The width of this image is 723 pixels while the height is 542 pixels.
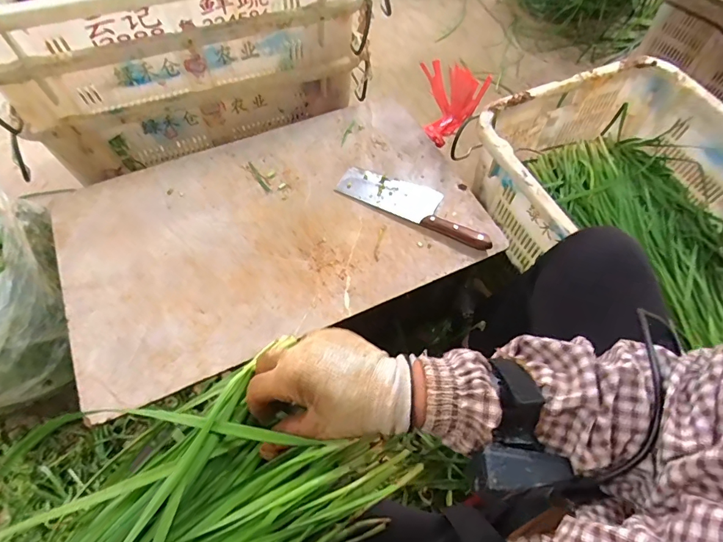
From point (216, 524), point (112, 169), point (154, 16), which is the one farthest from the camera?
point (112, 169)

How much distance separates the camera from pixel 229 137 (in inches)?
34.80

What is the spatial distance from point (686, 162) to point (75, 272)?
3.901 ft

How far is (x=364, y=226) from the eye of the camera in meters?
0.69

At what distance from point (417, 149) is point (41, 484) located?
901 millimetres

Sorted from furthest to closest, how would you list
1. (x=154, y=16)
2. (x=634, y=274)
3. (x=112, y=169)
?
(x=112, y=169) > (x=154, y=16) > (x=634, y=274)

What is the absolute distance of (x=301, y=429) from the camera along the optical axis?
0.31 metres

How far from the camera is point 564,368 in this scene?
1.024 ft

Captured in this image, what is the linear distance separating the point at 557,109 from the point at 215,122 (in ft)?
2.31

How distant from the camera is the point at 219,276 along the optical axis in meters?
0.64

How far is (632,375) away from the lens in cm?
29.6

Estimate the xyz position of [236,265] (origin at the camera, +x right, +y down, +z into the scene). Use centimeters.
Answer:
(-19.9, -0.9, 65.7)

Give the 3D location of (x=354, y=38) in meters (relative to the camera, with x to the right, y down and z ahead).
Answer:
(-0.014, -0.459, 0.821)

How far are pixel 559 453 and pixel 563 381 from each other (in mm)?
53

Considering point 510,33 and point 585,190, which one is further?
point 510,33

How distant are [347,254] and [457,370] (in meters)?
0.39

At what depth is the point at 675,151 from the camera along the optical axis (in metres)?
0.90

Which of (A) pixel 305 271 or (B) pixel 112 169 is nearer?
(A) pixel 305 271

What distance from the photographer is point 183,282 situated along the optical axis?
2.077 feet

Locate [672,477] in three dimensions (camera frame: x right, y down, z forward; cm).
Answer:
(18.5, 12.3, 24.8)

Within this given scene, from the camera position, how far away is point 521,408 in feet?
0.96

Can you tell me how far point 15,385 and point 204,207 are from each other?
438 millimetres

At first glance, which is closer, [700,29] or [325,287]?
[325,287]
